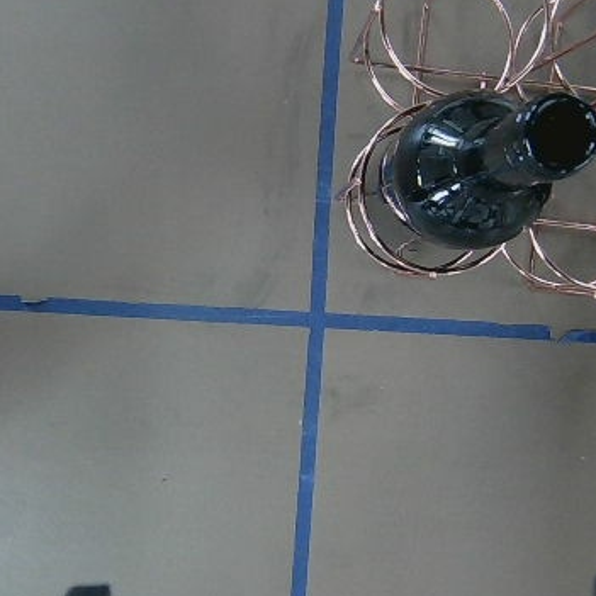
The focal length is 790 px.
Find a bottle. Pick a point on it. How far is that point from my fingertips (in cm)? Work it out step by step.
Where the fingertips would meet: at (346, 591), depth ≈ 16.0 cm
Bottle: at (472, 167), depth ≈ 31.7 cm
Ahead = object depth − fingertip depth = 31.7 − 16.0 = 15.7 cm
Right of the fingertips ≈ 6.2 cm
Down from the fingertips ≈ -11.4 cm
Distance = √(ahead² + right² + down²) = √(15.7² + 6.2² + (-11.4)²) = 20.4 cm
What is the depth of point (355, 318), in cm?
51.2
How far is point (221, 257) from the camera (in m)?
0.507
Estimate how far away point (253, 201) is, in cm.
50.6
